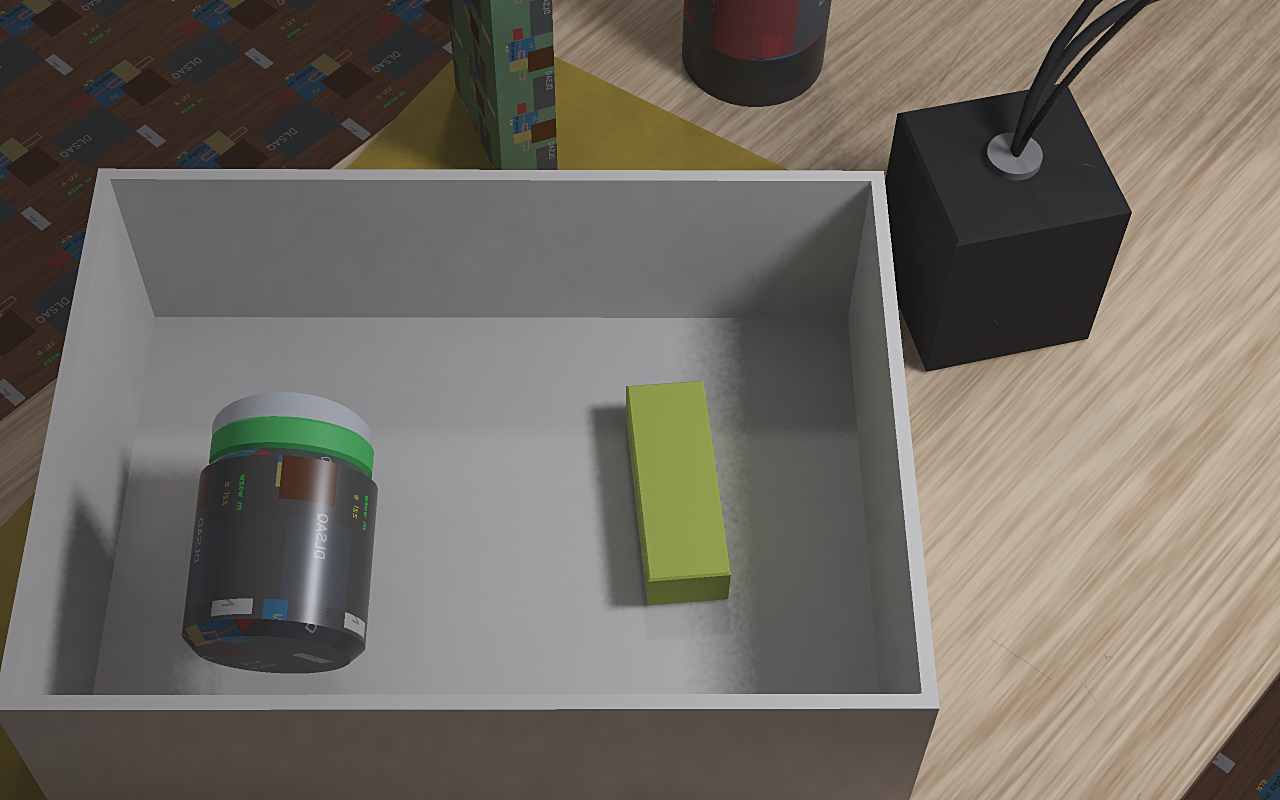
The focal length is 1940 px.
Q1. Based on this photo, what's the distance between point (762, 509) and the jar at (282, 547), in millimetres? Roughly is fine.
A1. 283

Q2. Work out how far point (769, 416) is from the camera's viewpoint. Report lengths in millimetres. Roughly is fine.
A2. 1047

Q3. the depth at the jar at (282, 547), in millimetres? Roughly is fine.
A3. 833

